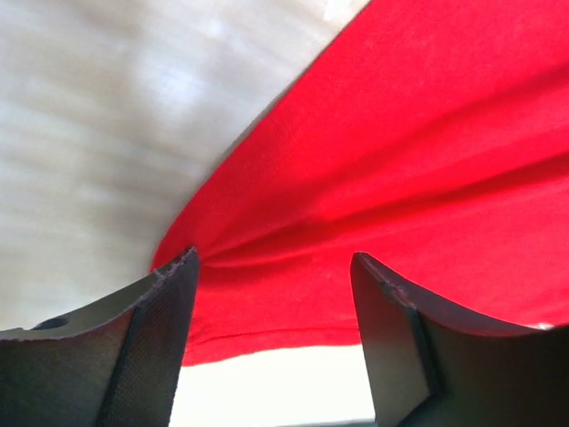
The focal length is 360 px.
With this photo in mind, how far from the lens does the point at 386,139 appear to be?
0.172m

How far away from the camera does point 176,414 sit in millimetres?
178

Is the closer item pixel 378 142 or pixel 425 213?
pixel 378 142

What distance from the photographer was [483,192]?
214mm

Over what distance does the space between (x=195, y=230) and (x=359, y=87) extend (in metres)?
0.094

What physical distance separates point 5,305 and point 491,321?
15.3 cm

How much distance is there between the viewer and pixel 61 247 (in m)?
0.128

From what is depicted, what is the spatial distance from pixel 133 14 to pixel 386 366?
5.21 inches

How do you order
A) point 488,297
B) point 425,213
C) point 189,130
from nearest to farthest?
point 189,130 → point 425,213 → point 488,297

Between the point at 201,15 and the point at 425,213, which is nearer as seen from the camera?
the point at 201,15

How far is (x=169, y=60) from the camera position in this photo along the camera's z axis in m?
0.121

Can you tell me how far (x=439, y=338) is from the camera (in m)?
0.069

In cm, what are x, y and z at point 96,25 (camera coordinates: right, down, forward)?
(-5.8, -5.8, 10.9)

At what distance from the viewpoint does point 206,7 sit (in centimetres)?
12.0

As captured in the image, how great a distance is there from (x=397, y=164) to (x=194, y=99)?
10.4cm

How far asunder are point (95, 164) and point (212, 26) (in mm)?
63

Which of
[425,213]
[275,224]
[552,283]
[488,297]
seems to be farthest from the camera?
[552,283]

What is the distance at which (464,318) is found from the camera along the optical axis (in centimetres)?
7.8

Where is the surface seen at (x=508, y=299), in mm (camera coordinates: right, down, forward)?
(176, 68, 279)

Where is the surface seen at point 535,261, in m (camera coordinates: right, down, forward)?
(0.194, 0.037, 0.273)

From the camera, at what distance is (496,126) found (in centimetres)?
19.7

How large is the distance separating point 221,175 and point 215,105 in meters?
0.027

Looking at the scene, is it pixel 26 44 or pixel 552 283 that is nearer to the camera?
pixel 26 44
